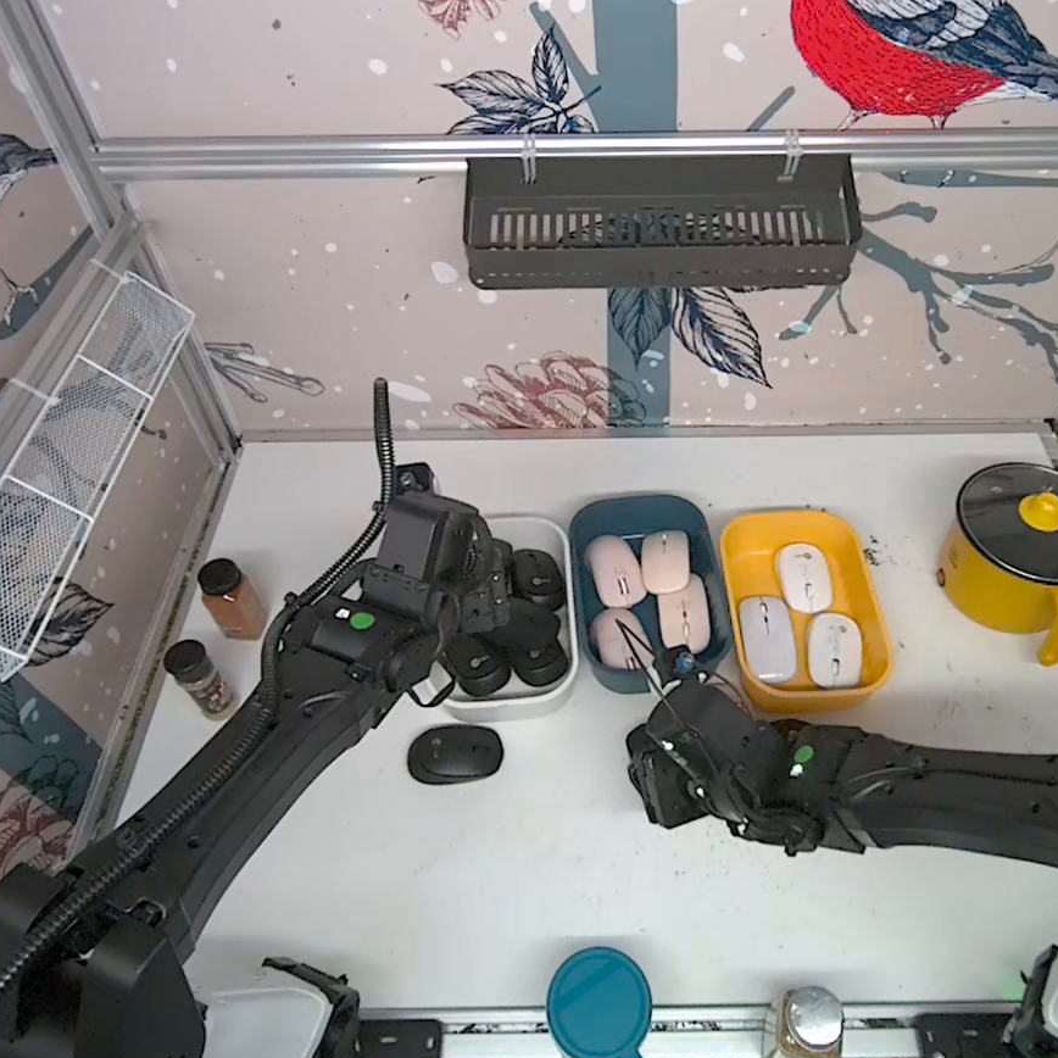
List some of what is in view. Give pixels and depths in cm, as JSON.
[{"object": "black mouse", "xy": [538, 658], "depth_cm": 97.2}, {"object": "black hanging wire basket", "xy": [618, 222], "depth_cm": 106.9}, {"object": "yellow pot with black lid", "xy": [1022, 547], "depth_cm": 96.0}, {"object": "black mouse", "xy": [438, 753], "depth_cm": 90.4}, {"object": "teal round lid container", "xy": [600, 998], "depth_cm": 71.5}, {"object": "dark spice bottle", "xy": [183, 660], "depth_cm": 89.3}]
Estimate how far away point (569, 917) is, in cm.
83.8
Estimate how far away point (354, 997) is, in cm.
67.8
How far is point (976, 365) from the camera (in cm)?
120.1
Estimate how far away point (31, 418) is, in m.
0.783
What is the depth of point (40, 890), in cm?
41.4
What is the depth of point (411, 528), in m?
0.621
